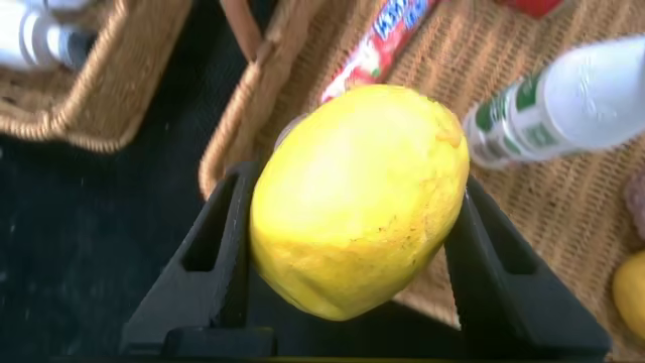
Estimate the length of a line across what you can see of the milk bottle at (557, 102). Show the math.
Physical size: about 4.5 cm
Edge pixels: (550, 63), (568, 153)
Size in pixels = sqrt((568 - 550)^2 + (153 - 63)^2) = 92 px
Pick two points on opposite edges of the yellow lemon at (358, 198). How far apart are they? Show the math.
Physical size: about 5.7 cm
Edge pixels: (282, 142), (434, 254)
Size in pixels = sqrt((434 - 282)^2 + (254 - 142)^2) = 189 px
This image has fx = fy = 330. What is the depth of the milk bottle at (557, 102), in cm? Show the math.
Depth = focal length * physical size / size in pixels = 330 * 4.5 / 92 = 16.1 cm
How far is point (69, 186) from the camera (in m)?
0.25
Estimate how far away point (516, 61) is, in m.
0.26
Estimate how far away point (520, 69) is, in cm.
25.6
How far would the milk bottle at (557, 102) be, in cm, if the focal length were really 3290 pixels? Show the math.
Depth = focal length * physical size / size in pixels = 3290 * 4.5 / 92 = 160.9 cm
